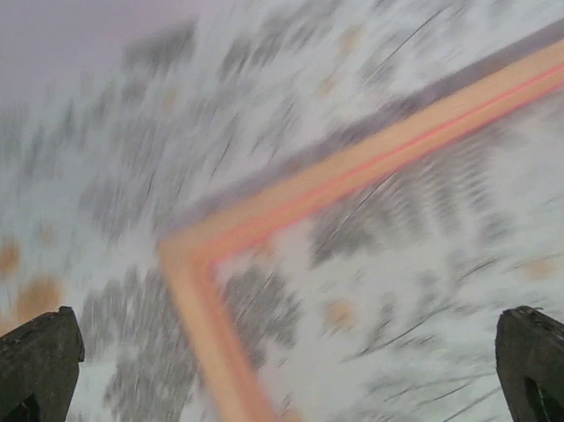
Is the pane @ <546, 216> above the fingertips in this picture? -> yes
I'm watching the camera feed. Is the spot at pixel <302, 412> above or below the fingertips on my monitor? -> below
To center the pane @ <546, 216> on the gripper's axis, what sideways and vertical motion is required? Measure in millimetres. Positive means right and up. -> [146, -54]
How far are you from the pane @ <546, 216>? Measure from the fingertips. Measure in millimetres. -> 212
